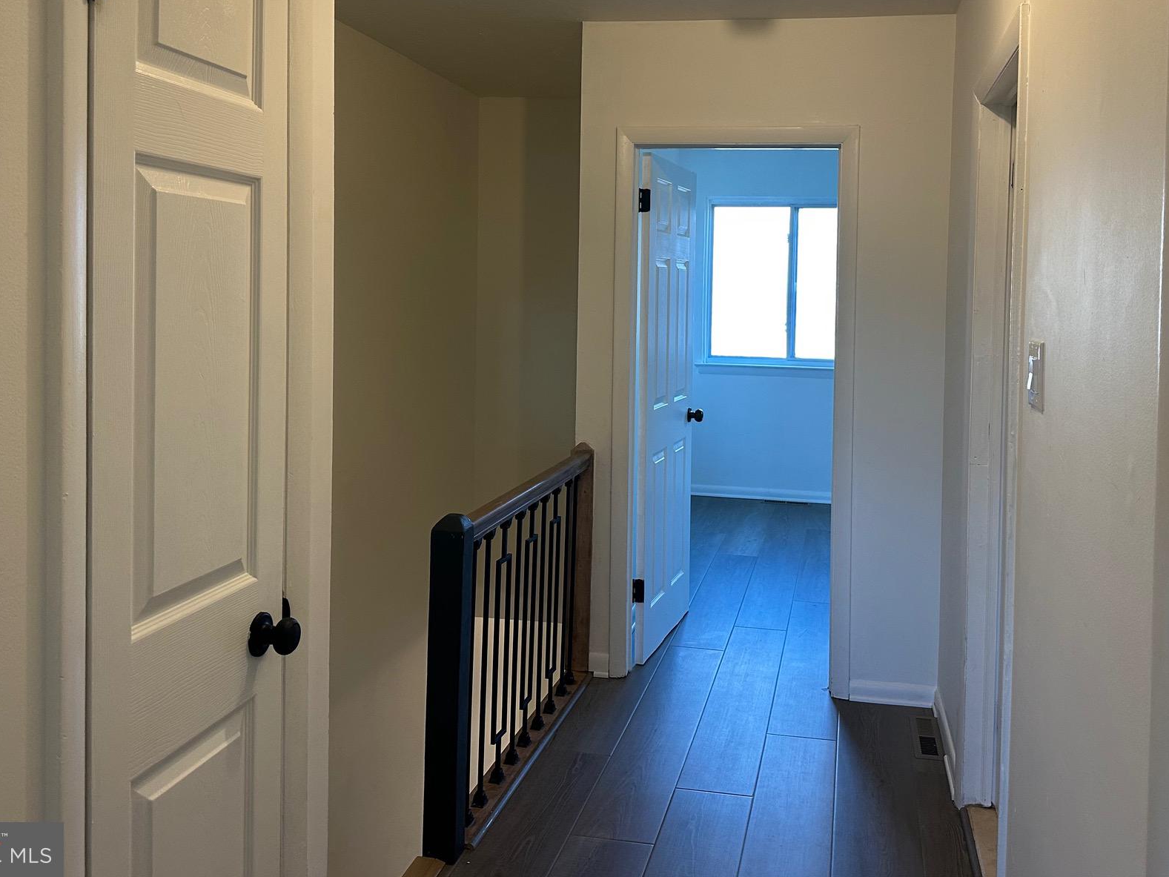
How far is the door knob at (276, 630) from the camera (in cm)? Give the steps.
Opposite edges: (284, 596), (284, 656)
Physical size ≈ 9.3 cm
Apparent size = 656 − 596 = 60 px
Focal length ≈ 1050 px
Distance from the camera = focal length × physical size ÷ apparent size = 1050 × 9.3 ÷ 60 = 162.8 cm
